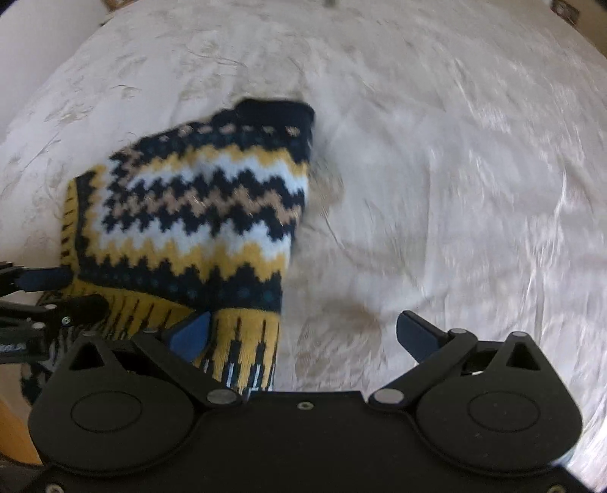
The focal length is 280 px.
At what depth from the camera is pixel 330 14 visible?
31.3 centimetres

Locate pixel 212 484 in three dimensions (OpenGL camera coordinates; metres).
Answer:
(-0.015, -0.038, -0.033)

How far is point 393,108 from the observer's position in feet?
0.725

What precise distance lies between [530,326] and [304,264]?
0.181m

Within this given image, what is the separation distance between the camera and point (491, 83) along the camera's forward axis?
0.774 feet

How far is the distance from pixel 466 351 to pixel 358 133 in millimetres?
185

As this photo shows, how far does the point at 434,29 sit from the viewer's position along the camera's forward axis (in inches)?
11.39

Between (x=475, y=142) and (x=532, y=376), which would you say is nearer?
(x=532, y=376)

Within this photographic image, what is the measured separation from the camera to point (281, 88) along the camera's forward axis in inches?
9.60

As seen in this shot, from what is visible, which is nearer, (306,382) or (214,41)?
(306,382)

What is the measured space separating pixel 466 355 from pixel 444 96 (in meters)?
0.257

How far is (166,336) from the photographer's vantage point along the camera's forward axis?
0.291ft

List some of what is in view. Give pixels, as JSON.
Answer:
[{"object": "sweater", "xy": [197, 212]}]

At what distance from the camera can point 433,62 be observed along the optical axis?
0.827 ft

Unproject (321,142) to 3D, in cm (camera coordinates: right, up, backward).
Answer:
(1.1, 8.4, -20.8)

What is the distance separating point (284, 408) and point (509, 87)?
384 mm

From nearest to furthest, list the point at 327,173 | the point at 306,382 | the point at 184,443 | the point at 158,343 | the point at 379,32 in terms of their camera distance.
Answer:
the point at 184,443, the point at 158,343, the point at 306,382, the point at 327,173, the point at 379,32

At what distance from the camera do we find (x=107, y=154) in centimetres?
23.1
